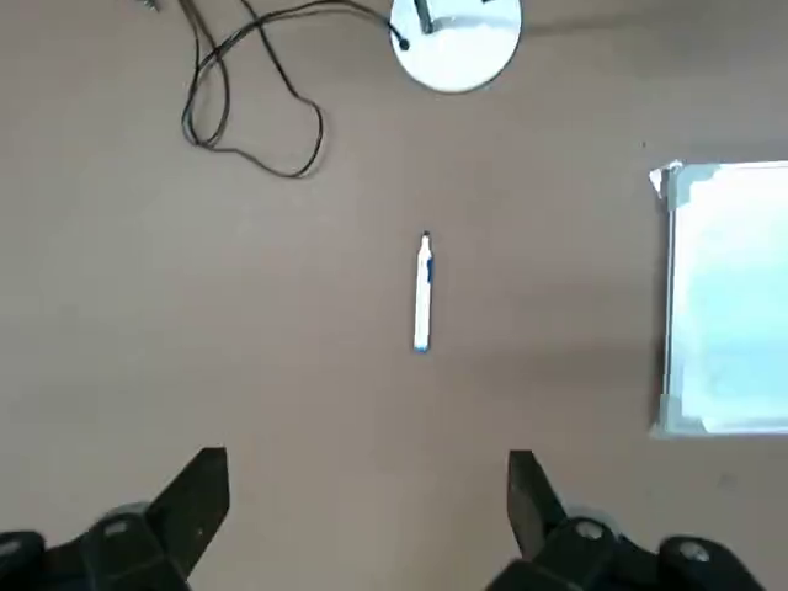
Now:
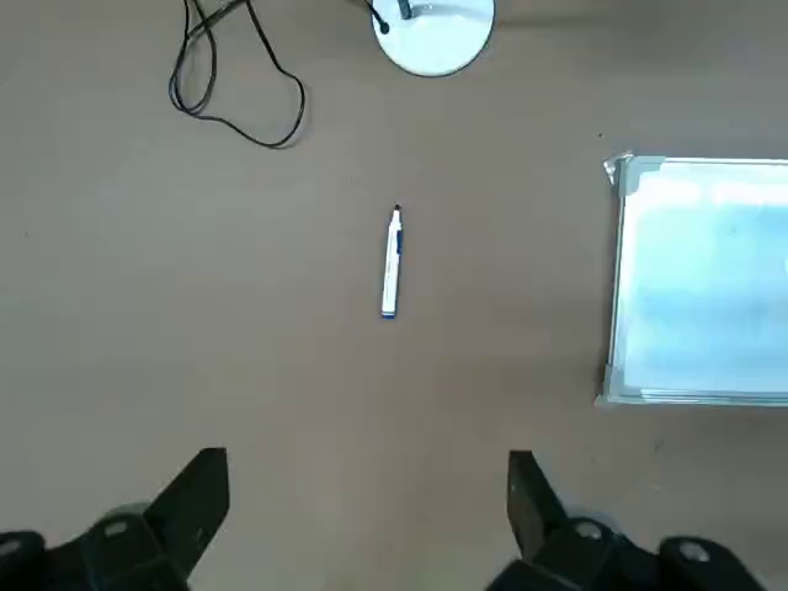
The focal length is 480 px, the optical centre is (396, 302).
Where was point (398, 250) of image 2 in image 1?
[429, 279]
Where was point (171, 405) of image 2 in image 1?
[199, 449]
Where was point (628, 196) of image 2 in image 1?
[678, 209]
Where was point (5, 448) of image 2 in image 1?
[34, 498]
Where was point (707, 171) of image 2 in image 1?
[766, 178]
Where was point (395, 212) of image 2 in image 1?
[424, 239]
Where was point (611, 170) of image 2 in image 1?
[657, 181]
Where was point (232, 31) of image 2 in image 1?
[244, 59]
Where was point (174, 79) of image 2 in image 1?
[187, 113]
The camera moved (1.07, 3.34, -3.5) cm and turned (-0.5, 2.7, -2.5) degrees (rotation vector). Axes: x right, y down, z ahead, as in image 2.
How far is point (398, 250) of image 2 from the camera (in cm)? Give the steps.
In image 1: (429, 279)
Lens distortion: small
With the camera's turn undone = (429, 279) rotated by (0.5, -2.7, 2.5) degrees = (407, 276)
Shift in y = 276 - 250 = 26 px
Pixels from centre = 276 - 302 = -26 px
Depth = (focal length * move down - pixels from centre * move ahead) / shift = (480 * 3.34 - (-26) * (-3.5)) / 26 = (1603.2 - 91) / 26 = 1512.2 / 26 = 58.2 cm
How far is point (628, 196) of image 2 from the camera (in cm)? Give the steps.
In image 1: (678, 209)
Lens distortion: small
With the camera's turn undone = (678, 209) rotated by (0.5, -2.7, 2.5) degrees = (653, 219)
Shift in x = 653 - 628 = 25 px
Pixels from centre = 653 - 396 = 257 px
Depth = (focal length * move right - pixels from centre * move ahead) / shift = (480 * 1.07 - 257 * (-3.5)) / 25 = (513.6 - (-899.5)) / 25 = 1413.1 / 25 = 56.5 cm
